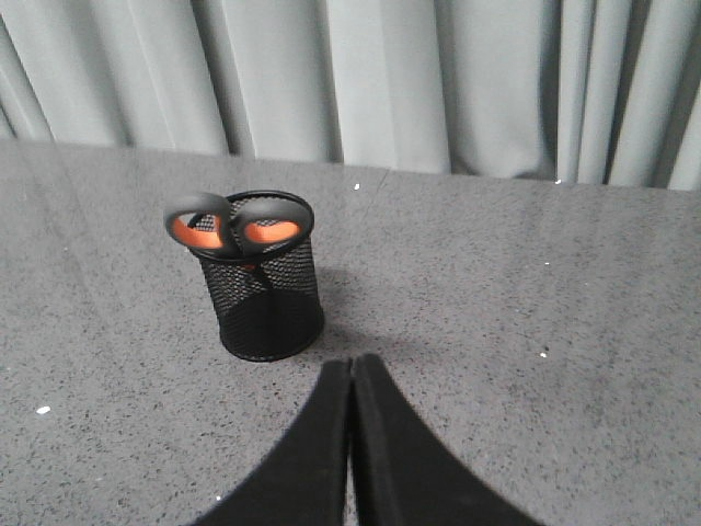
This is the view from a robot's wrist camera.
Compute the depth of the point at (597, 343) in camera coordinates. 15.3 in
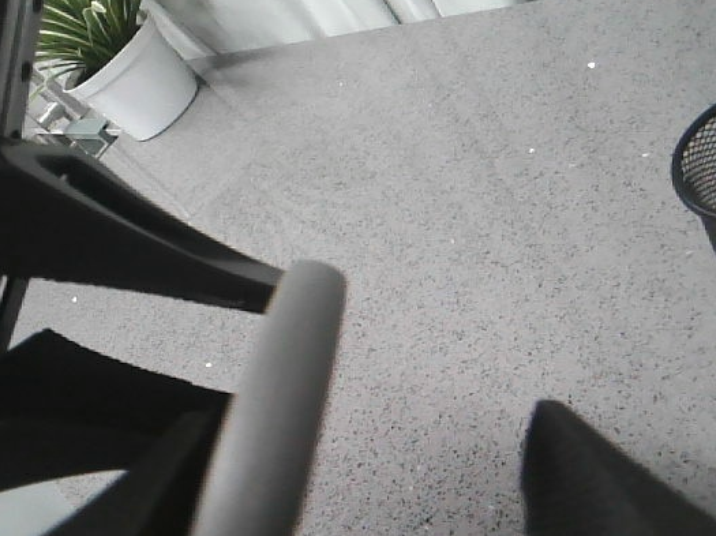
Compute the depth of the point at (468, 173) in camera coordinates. 22.1 in
